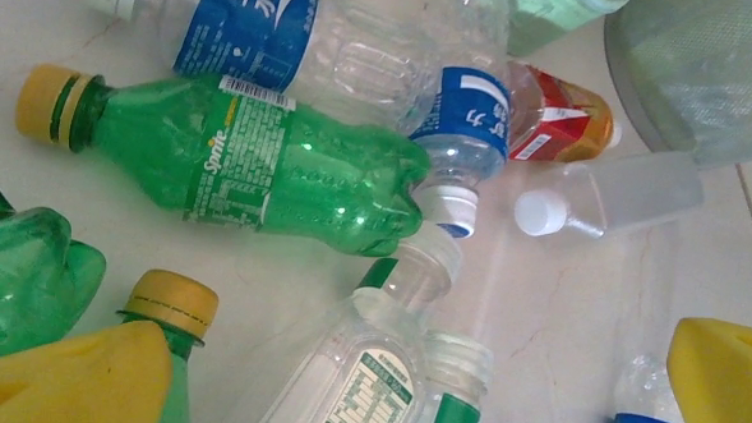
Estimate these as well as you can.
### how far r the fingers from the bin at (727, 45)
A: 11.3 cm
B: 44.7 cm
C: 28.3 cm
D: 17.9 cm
B

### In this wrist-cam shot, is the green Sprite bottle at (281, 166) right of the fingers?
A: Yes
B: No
B

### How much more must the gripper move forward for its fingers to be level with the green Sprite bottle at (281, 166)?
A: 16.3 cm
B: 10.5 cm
B

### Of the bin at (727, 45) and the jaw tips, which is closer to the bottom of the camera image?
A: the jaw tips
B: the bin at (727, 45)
A

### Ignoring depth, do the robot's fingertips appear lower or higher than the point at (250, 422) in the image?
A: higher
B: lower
A

